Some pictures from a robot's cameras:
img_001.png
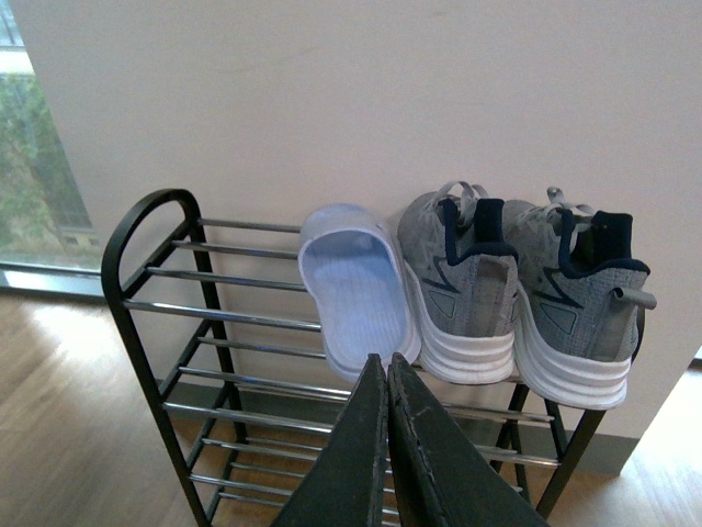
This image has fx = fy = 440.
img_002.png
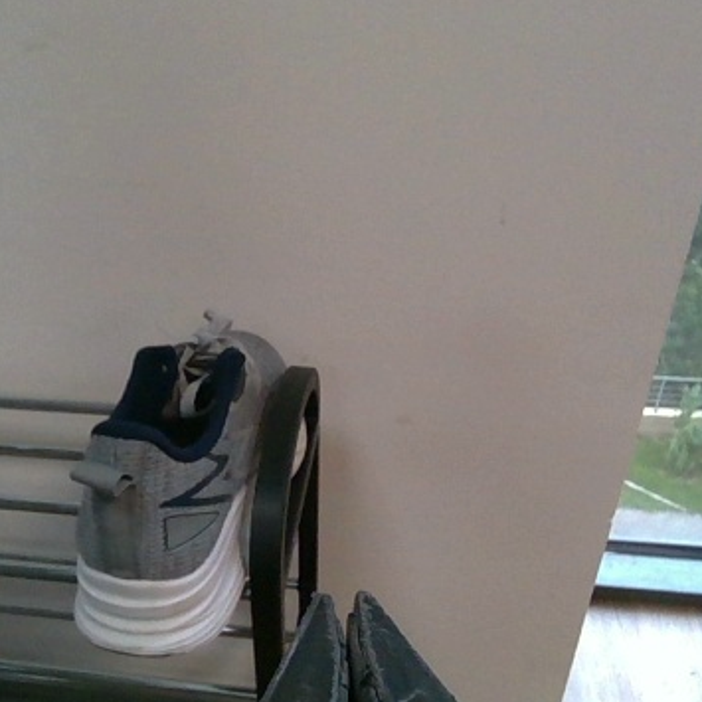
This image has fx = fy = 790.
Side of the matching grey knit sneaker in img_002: left.
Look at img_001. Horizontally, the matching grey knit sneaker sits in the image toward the right.
